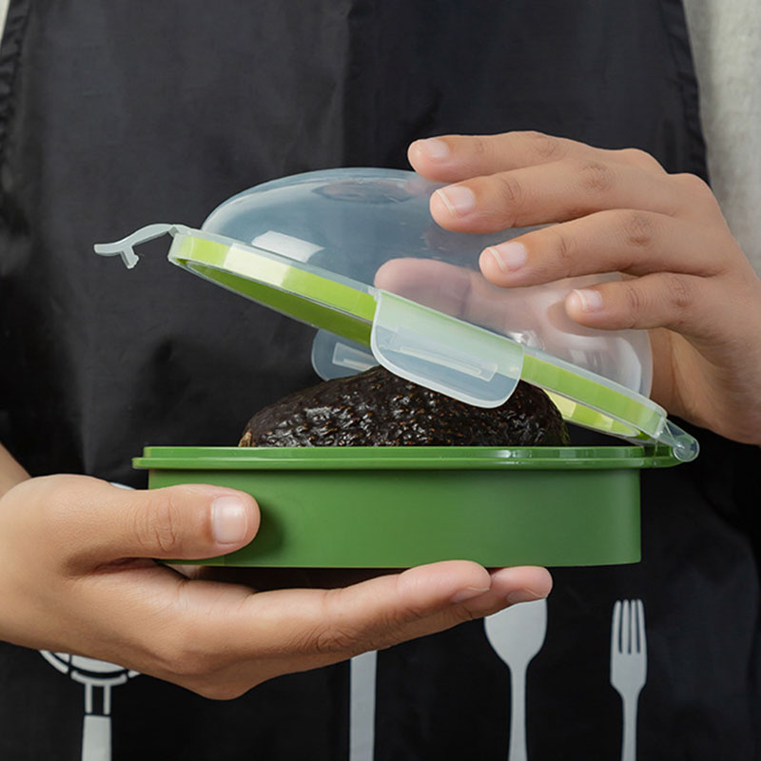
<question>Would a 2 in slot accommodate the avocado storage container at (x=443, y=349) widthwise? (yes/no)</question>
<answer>No</answer>
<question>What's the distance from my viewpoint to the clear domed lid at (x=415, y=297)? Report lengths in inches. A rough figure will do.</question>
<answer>Approximately 16 in.</answer>
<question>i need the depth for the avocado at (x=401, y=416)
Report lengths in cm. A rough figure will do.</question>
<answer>Maybe 41 cm.</answer>
